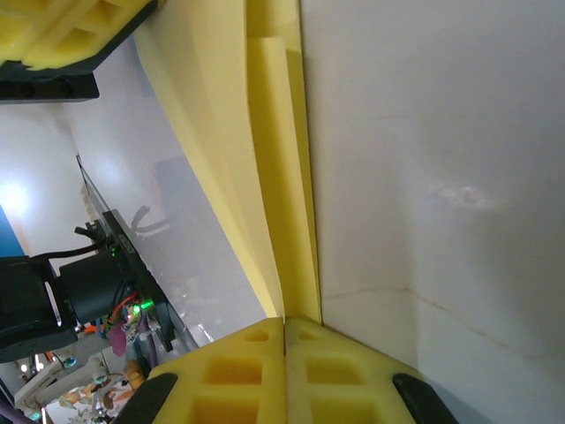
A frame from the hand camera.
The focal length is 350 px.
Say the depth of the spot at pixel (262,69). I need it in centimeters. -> 6.4cm
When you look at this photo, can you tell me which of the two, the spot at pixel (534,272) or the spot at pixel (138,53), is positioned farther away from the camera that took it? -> the spot at pixel (138,53)
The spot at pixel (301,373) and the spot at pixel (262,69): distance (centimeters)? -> 5.7cm
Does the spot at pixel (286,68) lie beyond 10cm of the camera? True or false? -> false
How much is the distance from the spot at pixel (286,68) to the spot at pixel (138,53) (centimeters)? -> 10.4cm
